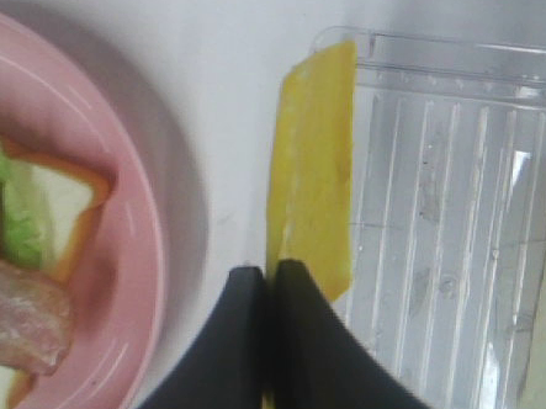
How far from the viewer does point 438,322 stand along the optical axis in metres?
0.260

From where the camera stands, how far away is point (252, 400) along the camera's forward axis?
0.258 feet

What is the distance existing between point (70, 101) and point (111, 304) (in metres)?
0.087

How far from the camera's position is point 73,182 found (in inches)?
9.38

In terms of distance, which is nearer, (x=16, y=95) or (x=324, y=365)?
(x=324, y=365)

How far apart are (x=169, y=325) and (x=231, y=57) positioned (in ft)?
0.388

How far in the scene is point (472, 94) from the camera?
0.241m

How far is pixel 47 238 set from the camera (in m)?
0.240

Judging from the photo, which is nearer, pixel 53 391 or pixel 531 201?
pixel 531 201

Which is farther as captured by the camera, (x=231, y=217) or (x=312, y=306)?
(x=231, y=217)

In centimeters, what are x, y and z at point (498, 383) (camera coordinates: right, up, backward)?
(9.2, -7.2, -26.3)

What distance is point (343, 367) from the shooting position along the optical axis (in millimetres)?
83

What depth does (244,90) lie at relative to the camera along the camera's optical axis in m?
0.248

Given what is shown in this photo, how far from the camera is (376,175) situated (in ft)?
0.822

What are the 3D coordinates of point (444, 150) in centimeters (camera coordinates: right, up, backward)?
(6.8, 2.1, -24.7)

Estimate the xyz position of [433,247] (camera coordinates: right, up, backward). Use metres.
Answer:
(0.065, -0.017, -0.255)

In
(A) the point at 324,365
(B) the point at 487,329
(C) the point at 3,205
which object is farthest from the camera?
(B) the point at 487,329

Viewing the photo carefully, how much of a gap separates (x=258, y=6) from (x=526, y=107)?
11.2cm

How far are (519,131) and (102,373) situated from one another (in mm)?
197

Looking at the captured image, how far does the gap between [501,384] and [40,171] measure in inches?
8.01

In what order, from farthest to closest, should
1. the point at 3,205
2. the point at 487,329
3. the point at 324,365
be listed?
the point at 487,329 > the point at 3,205 > the point at 324,365

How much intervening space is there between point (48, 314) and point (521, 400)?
0.190 m

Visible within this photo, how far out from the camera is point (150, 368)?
0.276m
